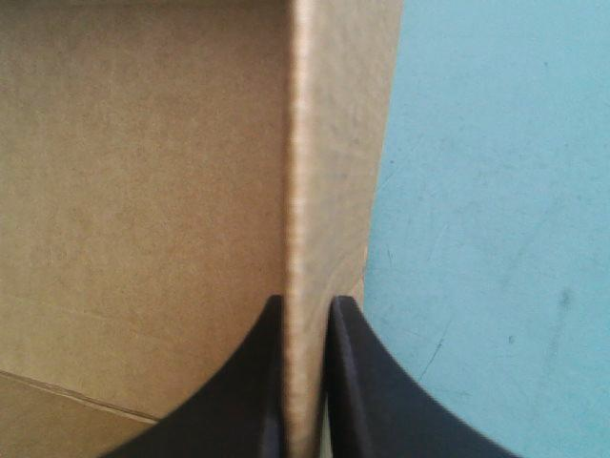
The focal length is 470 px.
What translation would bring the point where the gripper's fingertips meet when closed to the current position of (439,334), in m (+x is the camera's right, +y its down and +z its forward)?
(0.070, 0.035, 0.126)

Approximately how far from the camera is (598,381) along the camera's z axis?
0.237 m

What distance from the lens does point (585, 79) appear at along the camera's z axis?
28.3 cm

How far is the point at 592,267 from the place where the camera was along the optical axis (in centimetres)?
25.3

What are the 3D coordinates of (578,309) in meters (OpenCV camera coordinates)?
(0.143, 0.053, 0.247)

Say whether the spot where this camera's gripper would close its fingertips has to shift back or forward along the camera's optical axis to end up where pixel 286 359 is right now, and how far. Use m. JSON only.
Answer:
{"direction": "back", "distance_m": 0.034}

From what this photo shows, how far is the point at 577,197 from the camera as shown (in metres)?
0.265

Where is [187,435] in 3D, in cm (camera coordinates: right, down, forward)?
(-1.5, 3.0, 6.3)

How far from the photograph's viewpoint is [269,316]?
0.104 meters

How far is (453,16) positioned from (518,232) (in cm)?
14.2

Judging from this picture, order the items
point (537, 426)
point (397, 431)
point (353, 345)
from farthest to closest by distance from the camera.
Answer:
point (537, 426), point (353, 345), point (397, 431)

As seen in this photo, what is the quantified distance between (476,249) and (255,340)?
19.6 centimetres

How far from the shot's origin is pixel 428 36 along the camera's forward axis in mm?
298

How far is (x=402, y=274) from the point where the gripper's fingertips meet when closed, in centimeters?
14.6

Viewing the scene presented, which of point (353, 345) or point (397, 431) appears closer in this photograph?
point (397, 431)

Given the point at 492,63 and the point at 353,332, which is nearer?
the point at 353,332

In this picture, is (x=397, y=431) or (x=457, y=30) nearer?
(x=397, y=431)

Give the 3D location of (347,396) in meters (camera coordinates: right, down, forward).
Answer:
(0.007, 0.031, 0.077)

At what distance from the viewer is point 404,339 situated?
249 millimetres

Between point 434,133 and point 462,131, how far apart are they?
1.7cm

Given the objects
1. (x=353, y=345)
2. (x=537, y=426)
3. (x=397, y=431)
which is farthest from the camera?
(x=537, y=426)

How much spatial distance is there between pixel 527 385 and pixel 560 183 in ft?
0.365

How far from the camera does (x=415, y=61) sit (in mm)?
294

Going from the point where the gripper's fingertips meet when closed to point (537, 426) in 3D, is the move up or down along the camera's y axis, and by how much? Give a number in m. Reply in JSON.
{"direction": "down", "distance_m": 0.076}

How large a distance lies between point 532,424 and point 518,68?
0.654 ft

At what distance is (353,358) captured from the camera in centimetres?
8.8

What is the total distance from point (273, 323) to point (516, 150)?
0.735 ft
